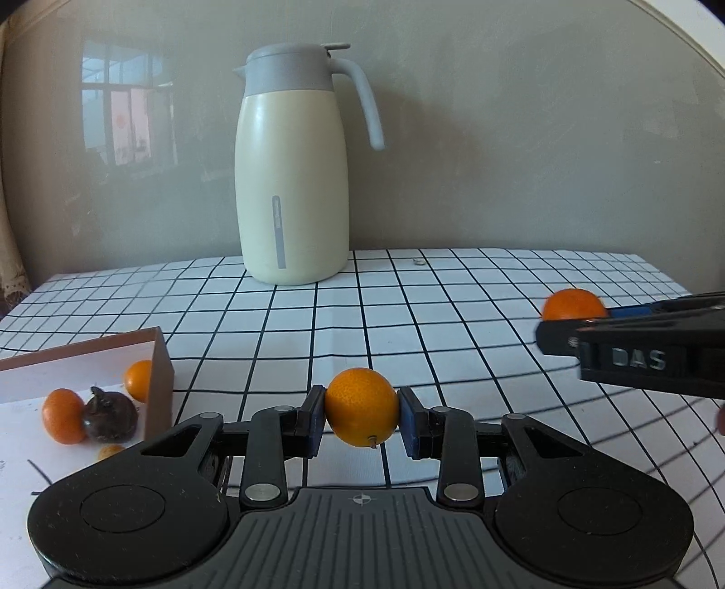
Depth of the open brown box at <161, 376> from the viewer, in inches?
8.2 in.
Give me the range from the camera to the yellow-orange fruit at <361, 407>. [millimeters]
Its depth is about 131 mm.
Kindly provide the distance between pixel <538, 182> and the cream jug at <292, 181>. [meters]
Looks like 0.389 m.
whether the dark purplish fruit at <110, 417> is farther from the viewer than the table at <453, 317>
no
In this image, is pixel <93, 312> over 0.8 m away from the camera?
no
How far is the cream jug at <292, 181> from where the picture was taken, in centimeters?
It's roughly 32.5 cm from the lens.
